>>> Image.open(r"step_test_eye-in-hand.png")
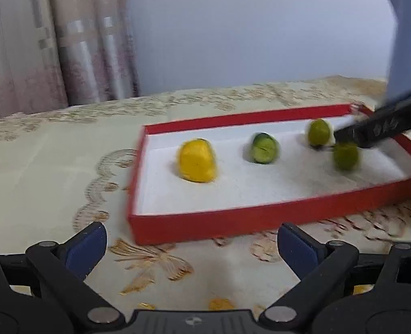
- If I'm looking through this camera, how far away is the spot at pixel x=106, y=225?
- 0.277 metres
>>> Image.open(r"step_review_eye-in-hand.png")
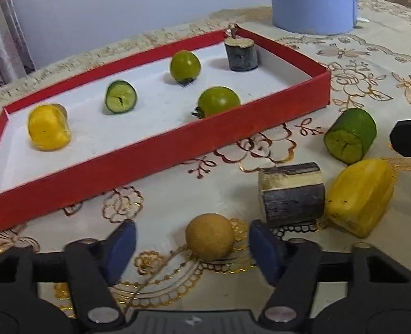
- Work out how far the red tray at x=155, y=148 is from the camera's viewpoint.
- 0.206 metres
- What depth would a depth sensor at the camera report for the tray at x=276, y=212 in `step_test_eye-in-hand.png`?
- 0.241 metres
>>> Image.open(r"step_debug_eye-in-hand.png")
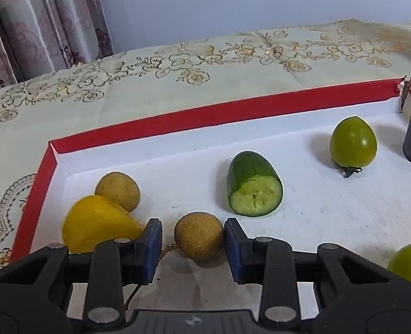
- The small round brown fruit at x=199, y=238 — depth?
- 0.138 metres
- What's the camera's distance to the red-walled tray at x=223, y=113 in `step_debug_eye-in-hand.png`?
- 0.224 metres
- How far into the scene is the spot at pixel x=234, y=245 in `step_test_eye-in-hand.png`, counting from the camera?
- 0.247 metres
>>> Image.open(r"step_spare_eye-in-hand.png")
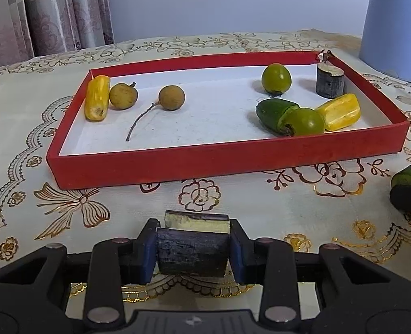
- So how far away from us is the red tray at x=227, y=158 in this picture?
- 0.222 metres
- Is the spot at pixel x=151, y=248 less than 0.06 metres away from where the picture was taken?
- no
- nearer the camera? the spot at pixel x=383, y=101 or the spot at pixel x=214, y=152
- the spot at pixel x=214, y=152
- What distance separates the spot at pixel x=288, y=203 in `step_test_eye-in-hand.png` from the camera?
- 0.237 metres
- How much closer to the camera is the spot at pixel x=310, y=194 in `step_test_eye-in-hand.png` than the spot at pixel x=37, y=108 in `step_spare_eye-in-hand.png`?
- 0.051 metres
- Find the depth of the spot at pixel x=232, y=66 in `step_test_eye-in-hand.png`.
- 1.191 metres
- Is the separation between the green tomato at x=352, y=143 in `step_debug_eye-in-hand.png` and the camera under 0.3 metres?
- yes
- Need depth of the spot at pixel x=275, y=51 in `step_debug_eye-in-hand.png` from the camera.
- 0.357 metres
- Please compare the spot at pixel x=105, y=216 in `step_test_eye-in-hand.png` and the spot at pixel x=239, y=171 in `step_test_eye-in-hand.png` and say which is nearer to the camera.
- the spot at pixel x=105, y=216 in `step_test_eye-in-hand.png`
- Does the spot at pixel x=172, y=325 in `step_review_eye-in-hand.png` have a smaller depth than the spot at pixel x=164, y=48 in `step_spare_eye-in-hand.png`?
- yes
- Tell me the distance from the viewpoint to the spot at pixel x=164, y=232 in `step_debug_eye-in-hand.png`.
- 0.181 metres
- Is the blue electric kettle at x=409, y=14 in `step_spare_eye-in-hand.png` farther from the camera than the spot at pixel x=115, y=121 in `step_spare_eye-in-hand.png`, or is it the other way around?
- the blue electric kettle at x=409, y=14 in `step_spare_eye-in-hand.png`
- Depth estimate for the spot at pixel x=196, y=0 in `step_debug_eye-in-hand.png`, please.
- 0.925 metres
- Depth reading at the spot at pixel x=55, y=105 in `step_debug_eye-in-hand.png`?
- 0.320 metres
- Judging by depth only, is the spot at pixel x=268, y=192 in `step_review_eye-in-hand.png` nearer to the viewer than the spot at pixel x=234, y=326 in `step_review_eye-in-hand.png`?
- no
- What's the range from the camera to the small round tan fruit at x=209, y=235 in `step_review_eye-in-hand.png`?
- 0.155 metres
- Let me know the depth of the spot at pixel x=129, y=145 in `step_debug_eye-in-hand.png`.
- 0.224 metres
